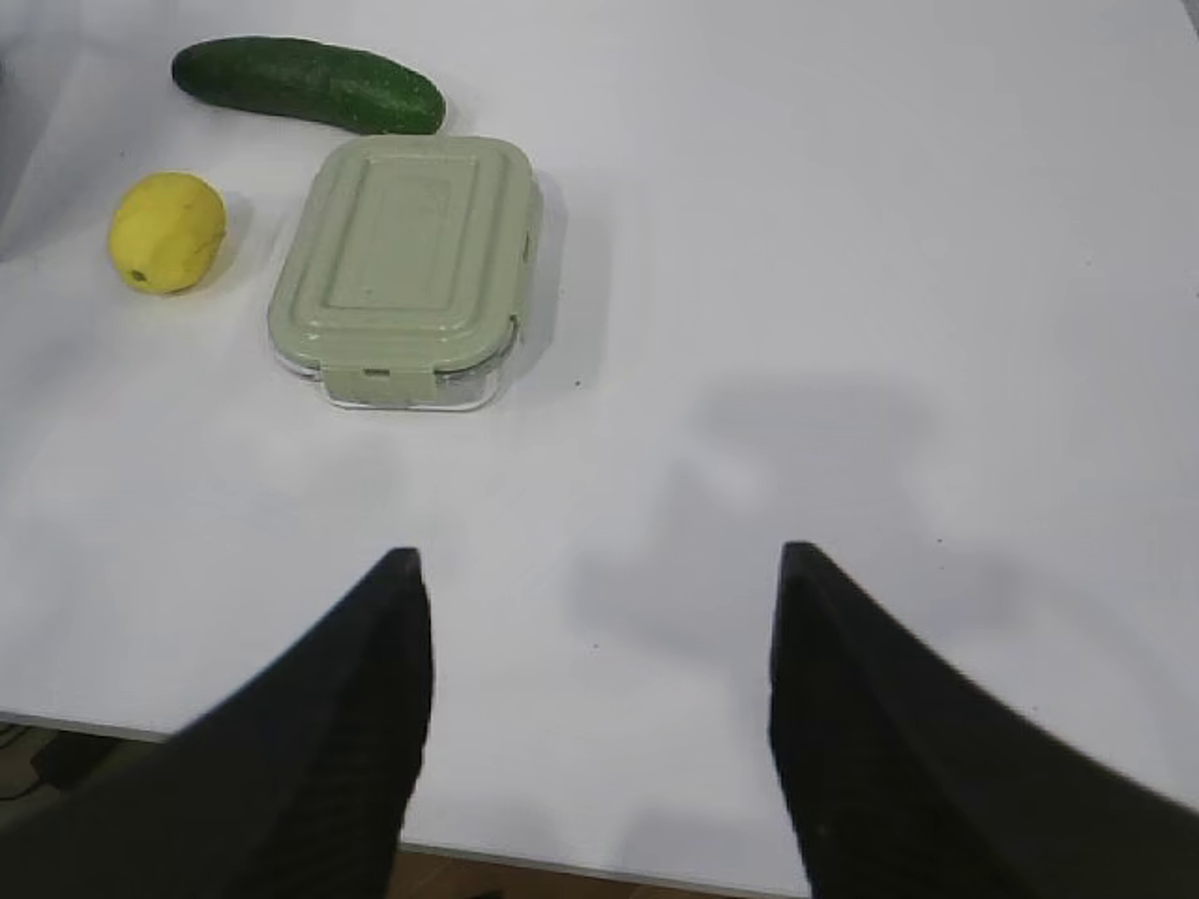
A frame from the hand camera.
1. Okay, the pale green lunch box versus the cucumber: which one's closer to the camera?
The pale green lunch box
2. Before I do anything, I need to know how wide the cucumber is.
Around 1.6 in
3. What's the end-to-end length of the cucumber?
Around 6.4 in
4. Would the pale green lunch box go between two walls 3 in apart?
No
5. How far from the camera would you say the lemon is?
Around 17.0 in
